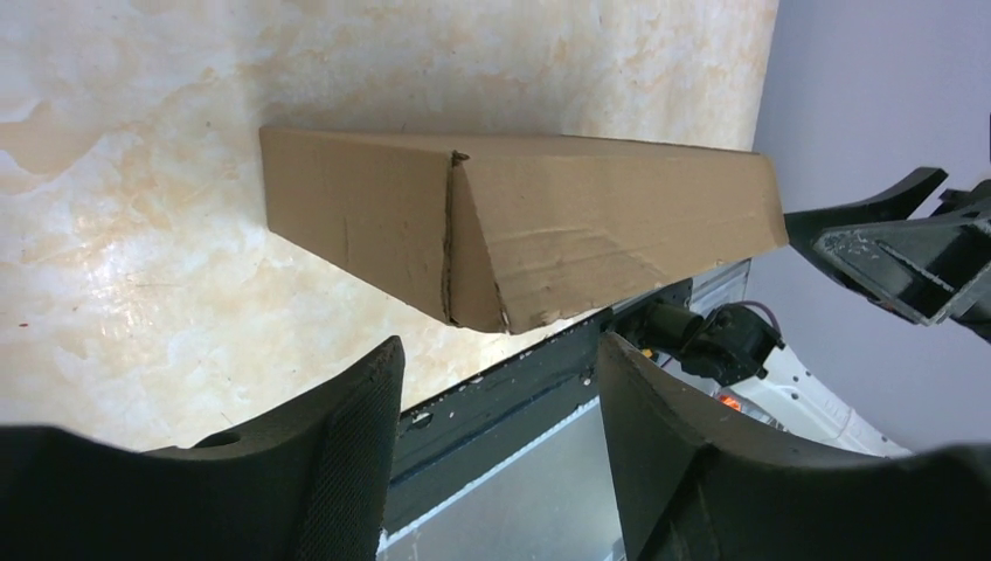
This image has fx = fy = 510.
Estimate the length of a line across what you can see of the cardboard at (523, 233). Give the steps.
Physical size ~ 32.4 cm
Edges: (269, 226), (786, 242)
Apparent size = sqrt((786 - 269)**2 + (242 - 226)**2) = 517 px
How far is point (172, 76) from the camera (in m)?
0.25
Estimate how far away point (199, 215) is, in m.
0.28
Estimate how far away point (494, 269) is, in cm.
16.5
